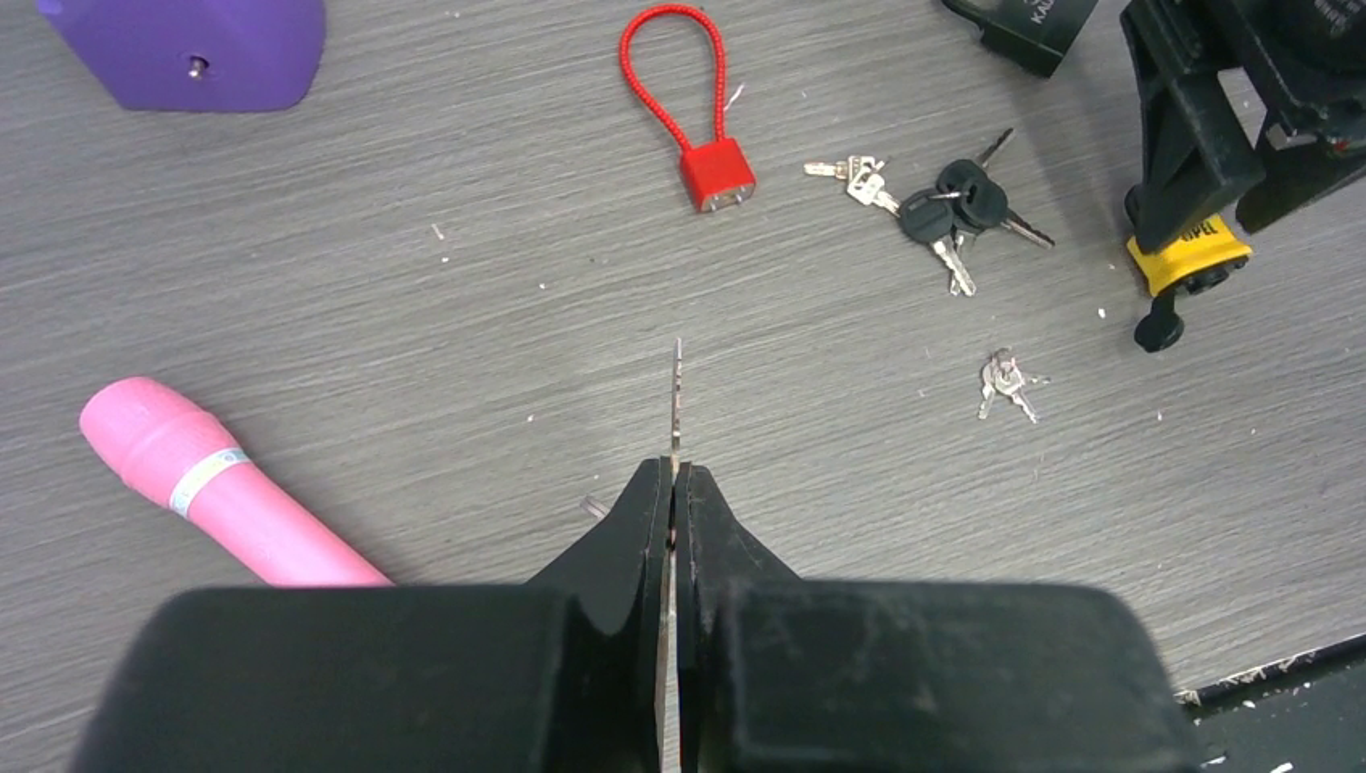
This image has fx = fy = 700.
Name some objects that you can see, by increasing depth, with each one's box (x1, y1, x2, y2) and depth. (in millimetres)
pink microphone: [79, 377, 391, 586]; 312 mm
purple plastic box: [37, 0, 325, 113]; 360 mm
red cable padlock: [619, 5, 757, 213]; 375 mm
black-headed key: [936, 159, 1055, 250]; 377 mm
black-headed key: [897, 190, 976, 296]; 380 mm

